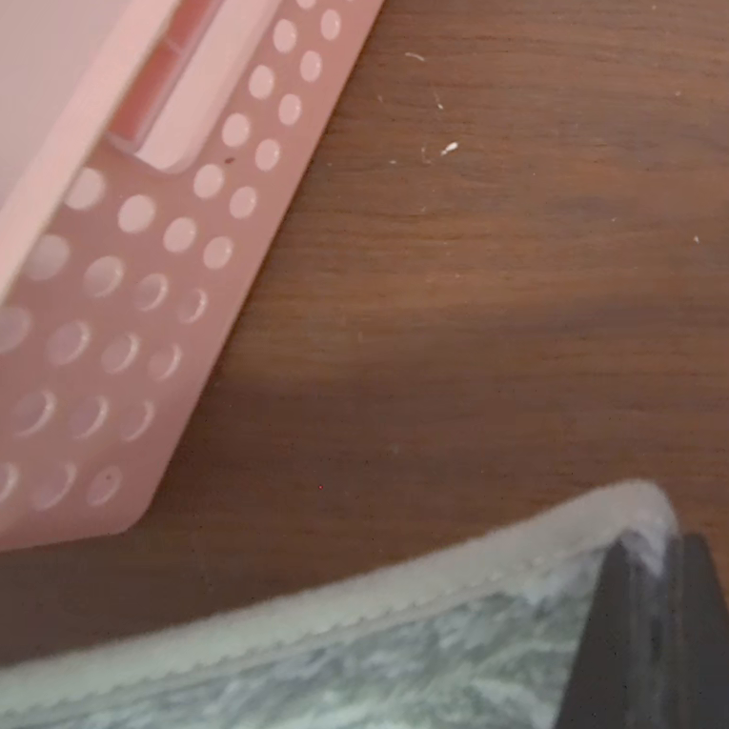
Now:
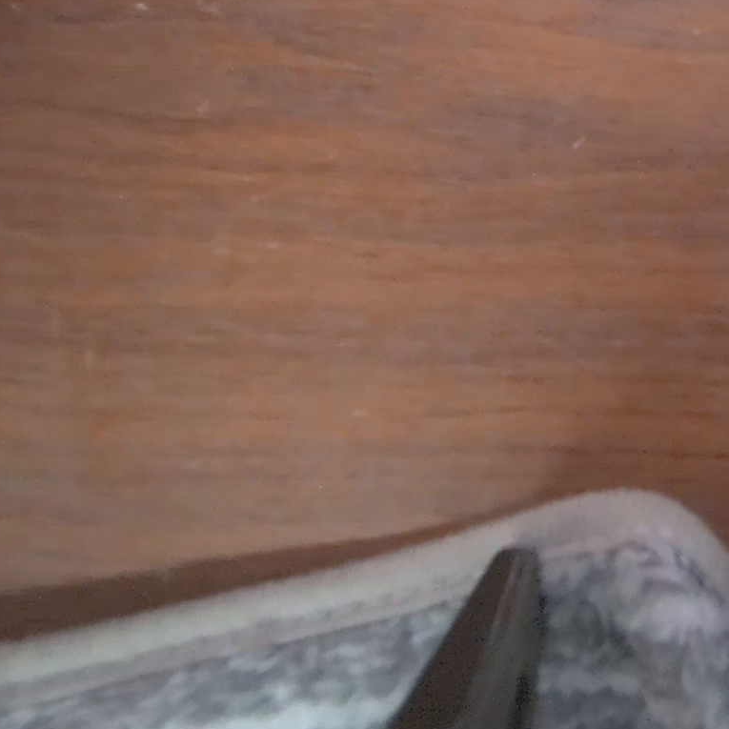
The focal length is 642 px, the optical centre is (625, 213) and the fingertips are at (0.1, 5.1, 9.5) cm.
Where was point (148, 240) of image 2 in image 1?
[392, 275]
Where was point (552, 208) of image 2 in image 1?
[601, 251]
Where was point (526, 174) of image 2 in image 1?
[587, 235]
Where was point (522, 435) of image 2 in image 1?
[588, 367]
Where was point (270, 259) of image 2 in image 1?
[455, 282]
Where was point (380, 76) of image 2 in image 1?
[513, 190]
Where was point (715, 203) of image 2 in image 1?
[685, 245]
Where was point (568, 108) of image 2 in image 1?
[608, 201]
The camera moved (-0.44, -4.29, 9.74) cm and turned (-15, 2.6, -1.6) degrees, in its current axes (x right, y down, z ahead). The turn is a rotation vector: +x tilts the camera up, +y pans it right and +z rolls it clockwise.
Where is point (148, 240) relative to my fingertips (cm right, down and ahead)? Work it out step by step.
Match in image 1: (392, 275)
Lens distortion: small
Without the rotation = (392, 275) rotated by (15, -2.6, 1.6) degrees = (356, 98)
Parallax in x = 356 - 148 = 208 px
Pixels from centre = 356 - 625 = -269 px
Depth = (focal length · move right - pixels from centre · move ahead) / parallax = (642 · (-0.44) - (-269) · 9.74) / 208 = (-282.48 - (-2620.06)) / 208 = 2337.58 / 208 = 11.2 cm
Right of the camera = (x - centre x) · depth / focal length = (148 - 625) · 11.2 / 642 = -8.3 cm
Down from the camera = (y - centre y) · depth / focal length = (240 - 213) · 11.2 / 642 = 0.5 cm
Offset = (right, down, depth) - fingertips = (-8.3, 0.5, 11.2) - (0.1, 5.1, 9.5) = (-8.4, -4.6, 1.7) cm
Between the fingers? no
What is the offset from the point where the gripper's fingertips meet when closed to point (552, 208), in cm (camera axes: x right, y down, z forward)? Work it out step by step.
Match in image 1: (601, 251)
Lens distortion: small
Without the rotation = (601, 251) rotated by (15, -2.6, 1.6) degrees = (572, 80)
Parallax in y = 80 - 208 = -128 px
Pixels from centre = 80 - 213 = -133 px
Depth = (focal length · move down - pixels from centre · move ahead) / parallax = (642 · (-4.29) - (-133) · 9.74) / (-128) = (-2754.18 - (-1295.42)) / (-128) = -1458.76 / (-128) = 11.4 cm
Right of the camera = (x - centre x) · depth / focal length = (552 - 625) · 11.4 / 642 = -1.3 cm
Down from the camera = (y - centre y) · depth / focal length = (208 - 213) · 11.4 / 642 = -0.1 cm
Offset = (right, down, depth) - fingertips = (-1.3, -0.1, 11.4) - (0.1, 5.1, 9.5) = (-1.4, -5.2, 1.9) cm
Between the fingers? no
